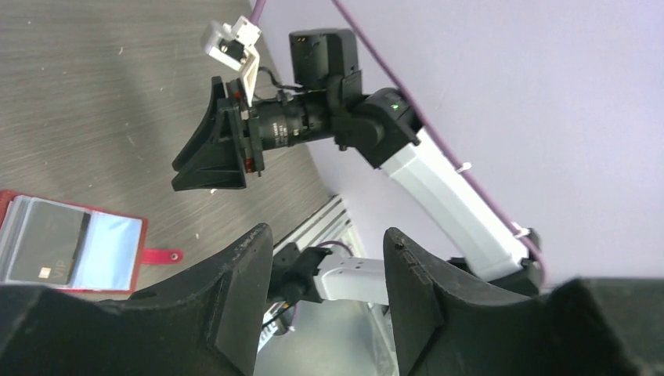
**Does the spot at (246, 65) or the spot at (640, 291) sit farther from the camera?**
the spot at (246, 65)

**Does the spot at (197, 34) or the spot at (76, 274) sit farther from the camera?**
the spot at (197, 34)

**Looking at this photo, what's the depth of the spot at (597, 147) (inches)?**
21.4 inches

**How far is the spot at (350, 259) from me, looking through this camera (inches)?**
21.2 inches

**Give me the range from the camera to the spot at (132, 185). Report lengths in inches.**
18.7 inches

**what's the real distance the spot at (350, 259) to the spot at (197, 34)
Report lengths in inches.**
18.9 inches

